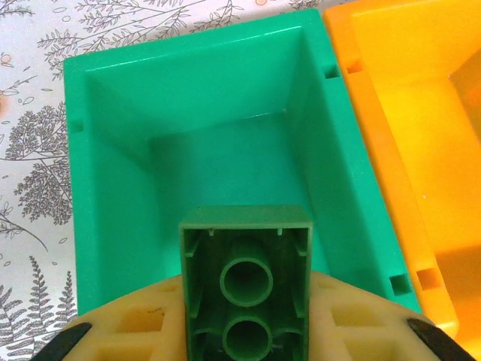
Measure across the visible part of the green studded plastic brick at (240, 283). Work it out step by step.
Real span ~ 3.0 cm
Edge pixels: (183, 283), (309, 283)
Span in pixels = 309 - 183 = 126 px
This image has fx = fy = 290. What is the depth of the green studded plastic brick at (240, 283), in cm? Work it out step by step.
Depth = focal length * real span / span in pixels = 290 * 3.0 / 126 = 6.9 cm
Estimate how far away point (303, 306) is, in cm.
7.2
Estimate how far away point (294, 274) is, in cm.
7.6
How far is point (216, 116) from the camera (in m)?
0.191
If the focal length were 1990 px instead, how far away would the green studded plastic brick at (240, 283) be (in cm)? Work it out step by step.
Depth = focal length * real span / span in pixels = 1990 * 3.0 / 126 = 47.4 cm
